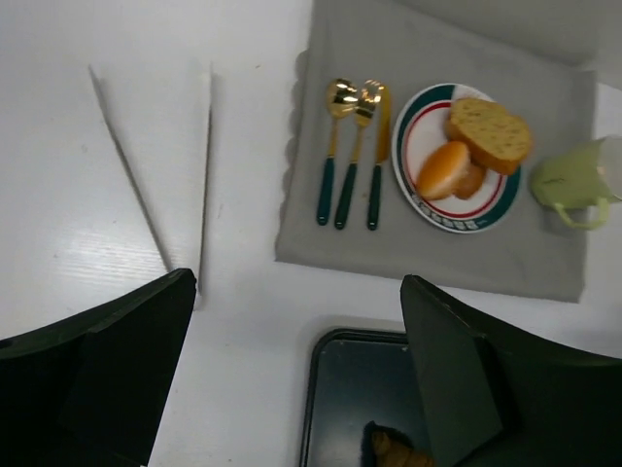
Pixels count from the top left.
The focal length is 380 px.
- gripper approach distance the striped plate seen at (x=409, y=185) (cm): 27.2
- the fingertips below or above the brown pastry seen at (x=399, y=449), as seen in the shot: above
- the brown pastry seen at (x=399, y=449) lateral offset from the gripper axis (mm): 108 right
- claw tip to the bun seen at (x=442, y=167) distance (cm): 36.2
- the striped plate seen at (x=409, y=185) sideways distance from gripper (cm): 12.7 right
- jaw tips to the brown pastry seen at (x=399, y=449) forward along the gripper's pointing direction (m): 0.007
